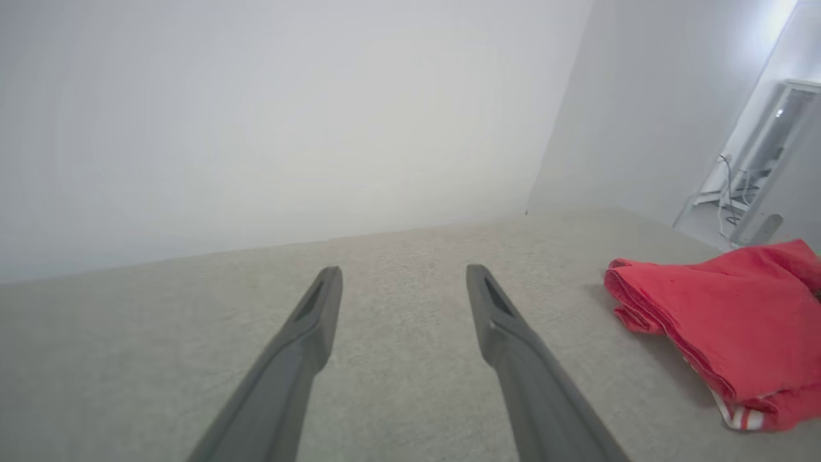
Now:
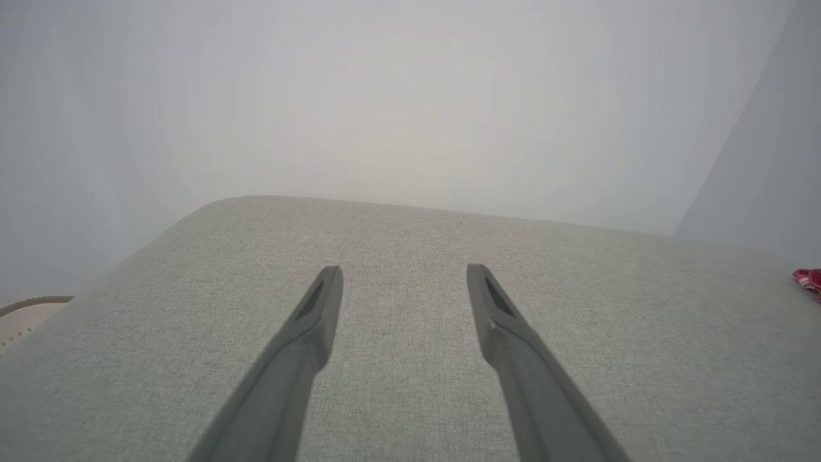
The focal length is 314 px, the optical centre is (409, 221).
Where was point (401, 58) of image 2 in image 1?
[128, 17]
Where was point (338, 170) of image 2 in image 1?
[76, 219]
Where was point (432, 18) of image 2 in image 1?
out of view
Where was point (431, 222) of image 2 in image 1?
[216, 313]
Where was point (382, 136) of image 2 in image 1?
[137, 152]
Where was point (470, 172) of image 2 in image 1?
[302, 183]
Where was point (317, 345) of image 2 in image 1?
on the gripper
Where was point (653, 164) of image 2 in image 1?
[513, 137]
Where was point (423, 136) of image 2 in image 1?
[211, 142]
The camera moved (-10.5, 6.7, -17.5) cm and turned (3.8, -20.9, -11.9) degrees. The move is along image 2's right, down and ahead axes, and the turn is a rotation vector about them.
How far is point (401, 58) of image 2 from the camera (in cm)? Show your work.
In image 1: (128, 17)
Lens distortion: too large to triangulate
Estimated depth ≈ 58.7 cm
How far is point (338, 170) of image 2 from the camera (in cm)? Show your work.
In image 1: (76, 219)
Lens distortion: too large to triangulate
Estimated depth ≈ 68.9 cm
